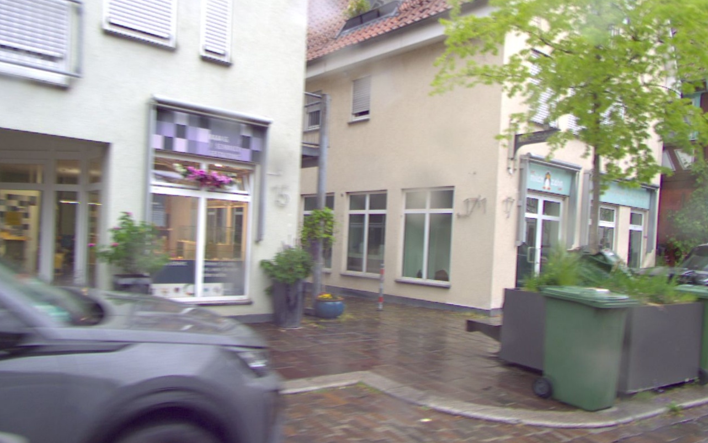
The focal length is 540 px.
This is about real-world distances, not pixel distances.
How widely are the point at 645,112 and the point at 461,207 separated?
5163 millimetres

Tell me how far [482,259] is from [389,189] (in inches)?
112

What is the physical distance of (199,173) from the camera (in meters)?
7.61

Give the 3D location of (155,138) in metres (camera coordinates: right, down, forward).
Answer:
(-2.68, -1.07, 7.14)

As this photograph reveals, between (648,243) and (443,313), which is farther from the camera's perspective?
(648,243)

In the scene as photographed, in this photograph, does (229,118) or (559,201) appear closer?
(229,118)

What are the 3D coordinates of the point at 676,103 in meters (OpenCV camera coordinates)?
(3.18, -1.12, 5.87)

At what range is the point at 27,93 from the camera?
6.05 meters

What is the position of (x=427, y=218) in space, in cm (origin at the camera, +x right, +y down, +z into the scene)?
(162, -5, 1242)

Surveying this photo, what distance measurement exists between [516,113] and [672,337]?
9.37 feet

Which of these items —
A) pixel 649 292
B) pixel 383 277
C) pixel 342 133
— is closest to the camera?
pixel 649 292

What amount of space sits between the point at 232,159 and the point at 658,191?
14.1 meters

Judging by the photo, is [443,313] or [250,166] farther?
[443,313]

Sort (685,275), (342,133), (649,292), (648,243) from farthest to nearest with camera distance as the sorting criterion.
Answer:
1. (648,243)
2. (342,133)
3. (685,275)
4. (649,292)

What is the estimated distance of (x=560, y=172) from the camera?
1270 cm

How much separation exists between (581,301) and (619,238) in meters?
11.0

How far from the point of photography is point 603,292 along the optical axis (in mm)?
5357

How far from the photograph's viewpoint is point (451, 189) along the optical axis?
38.3 ft

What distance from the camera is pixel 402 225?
12.8 m

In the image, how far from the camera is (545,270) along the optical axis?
6502 mm

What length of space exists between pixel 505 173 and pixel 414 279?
284cm

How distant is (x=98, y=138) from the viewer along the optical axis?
6633 millimetres

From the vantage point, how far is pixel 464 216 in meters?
11.4
